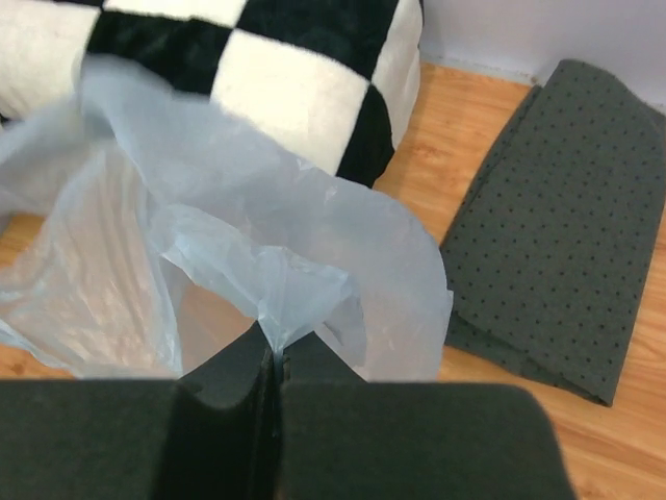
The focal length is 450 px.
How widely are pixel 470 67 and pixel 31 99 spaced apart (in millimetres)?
581

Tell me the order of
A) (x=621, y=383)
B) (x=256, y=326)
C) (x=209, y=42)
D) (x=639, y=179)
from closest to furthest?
(x=256, y=326) < (x=209, y=42) < (x=621, y=383) < (x=639, y=179)

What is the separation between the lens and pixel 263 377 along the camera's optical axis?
0.268ft

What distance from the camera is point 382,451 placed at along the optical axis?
0.031 m

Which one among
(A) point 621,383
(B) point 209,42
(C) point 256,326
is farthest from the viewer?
(A) point 621,383

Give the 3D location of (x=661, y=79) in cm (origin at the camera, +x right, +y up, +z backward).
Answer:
(43.7, 22.7, -62.0)

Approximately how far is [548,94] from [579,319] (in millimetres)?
289

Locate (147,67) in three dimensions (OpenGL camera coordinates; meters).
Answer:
(-0.191, 0.187, -0.443)

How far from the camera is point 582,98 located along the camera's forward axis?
582 mm

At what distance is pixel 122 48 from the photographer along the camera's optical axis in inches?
17.50

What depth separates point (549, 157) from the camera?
22.93 inches

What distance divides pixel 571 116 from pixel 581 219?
0.140 m

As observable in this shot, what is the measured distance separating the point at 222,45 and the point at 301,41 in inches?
3.14

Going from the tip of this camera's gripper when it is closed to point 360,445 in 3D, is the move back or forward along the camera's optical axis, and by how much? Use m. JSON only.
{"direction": "back", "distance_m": 0.117}

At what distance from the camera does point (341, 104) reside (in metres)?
0.451

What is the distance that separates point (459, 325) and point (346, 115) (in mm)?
265

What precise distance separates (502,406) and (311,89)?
44.5 cm

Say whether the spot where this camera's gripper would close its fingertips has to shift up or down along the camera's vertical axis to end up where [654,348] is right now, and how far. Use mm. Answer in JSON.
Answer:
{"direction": "down", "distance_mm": 93}

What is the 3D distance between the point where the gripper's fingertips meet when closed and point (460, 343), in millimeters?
403

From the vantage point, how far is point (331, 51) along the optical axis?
45.3 cm

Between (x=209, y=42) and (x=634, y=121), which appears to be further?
(x=634, y=121)

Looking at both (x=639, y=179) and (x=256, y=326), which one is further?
(x=639, y=179)

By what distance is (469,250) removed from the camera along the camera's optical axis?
1.780 ft

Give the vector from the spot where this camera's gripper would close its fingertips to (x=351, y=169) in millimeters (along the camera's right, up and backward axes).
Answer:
(34, 102, -316)

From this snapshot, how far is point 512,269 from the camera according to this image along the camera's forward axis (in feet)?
1.745

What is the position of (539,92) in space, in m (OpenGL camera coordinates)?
(0.274, 0.211, -0.611)

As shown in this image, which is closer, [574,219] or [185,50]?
[185,50]
